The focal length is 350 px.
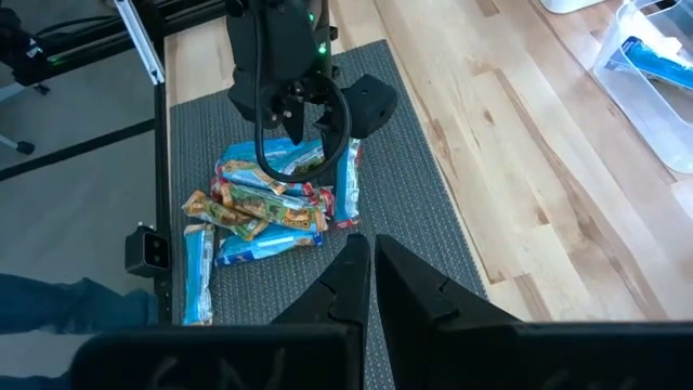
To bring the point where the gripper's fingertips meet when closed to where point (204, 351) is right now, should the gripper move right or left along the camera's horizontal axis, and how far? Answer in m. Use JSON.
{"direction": "left", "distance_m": 0.024}

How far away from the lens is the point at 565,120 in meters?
0.435

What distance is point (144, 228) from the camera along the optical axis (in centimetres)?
42.7

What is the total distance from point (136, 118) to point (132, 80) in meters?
0.284

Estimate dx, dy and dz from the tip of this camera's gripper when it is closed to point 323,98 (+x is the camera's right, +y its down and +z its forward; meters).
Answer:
(-0.032, -0.113, 0.241)

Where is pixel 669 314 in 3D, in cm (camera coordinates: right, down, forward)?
(31.3, 11.7, 33.6)

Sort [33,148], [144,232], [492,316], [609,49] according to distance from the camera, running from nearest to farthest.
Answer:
[492,316]
[144,232]
[609,49]
[33,148]

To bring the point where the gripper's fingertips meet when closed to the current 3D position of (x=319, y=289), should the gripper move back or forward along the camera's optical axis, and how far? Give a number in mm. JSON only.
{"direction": "back", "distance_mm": 39}

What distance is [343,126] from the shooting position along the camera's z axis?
0.329 m

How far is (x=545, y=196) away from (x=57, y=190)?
2.016 meters

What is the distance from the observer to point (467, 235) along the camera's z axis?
401 millimetres

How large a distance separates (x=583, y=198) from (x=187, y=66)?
2.013ft

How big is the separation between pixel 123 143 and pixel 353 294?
1962mm

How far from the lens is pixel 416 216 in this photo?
0.420 meters

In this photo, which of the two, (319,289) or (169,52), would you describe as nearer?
(319,289)

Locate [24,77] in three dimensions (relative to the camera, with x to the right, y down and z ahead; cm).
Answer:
(-58.6, -21.1, 64.0)

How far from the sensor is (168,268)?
437mm

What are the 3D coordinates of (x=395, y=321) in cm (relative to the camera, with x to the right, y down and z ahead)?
(1.2, 3.0, 8.2)

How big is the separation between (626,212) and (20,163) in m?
2.402

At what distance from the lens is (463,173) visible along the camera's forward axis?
16.99 inches

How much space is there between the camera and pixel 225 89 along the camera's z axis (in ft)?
1.829

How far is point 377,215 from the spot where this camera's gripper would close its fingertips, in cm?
32.1

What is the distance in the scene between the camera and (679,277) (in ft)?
1.138

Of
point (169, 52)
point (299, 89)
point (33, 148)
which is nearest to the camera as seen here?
point (299, 89)

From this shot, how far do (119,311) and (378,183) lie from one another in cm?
105.7

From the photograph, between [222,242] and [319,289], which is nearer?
[319,289]

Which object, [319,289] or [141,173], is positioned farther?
[141,173]
